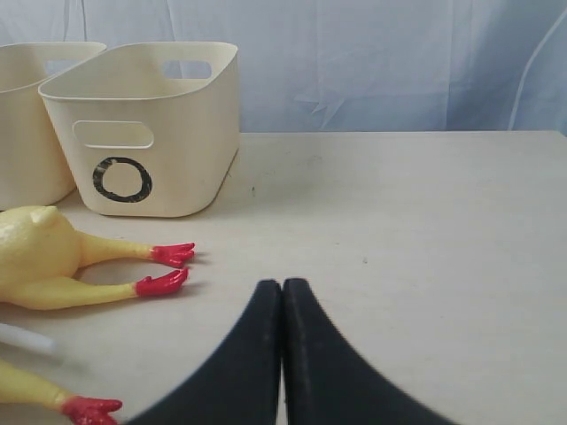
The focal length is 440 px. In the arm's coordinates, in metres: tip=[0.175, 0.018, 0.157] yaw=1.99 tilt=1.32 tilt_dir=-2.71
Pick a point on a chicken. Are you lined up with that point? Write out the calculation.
Chicken: pixel (44, 251)
Spot straight below the gripper: below the picture
Offset right in the picture ≈ -0.196 m
Offset up in the picture ≈ 0.192 m
Picture right, in the arm's axes = (cos(yaw), sin(yaw)) = (cos(1.99), sin(1.99)) = (-0.407, 0.913)
Picture up, in the arm's axes = (-sin(yaw), cos(yaw)) = (-0.913, -0.407)
Move = offset right × picture right + offset up × picture up = -0.196 × (-0.407, 0.913) + 0.192 × (-0.913, -0.407) = (-0.096, -0.257) m
Goal = tip + move = (0.175, 0.018) + (-0.096, -0.257) = (0.079, -0.239) m
Distance to move = √((-0.096)² + (-0.257)²) = 0.274 m
Lined up (within 0.02 m)? 0.274 ≥ 0.02, so no
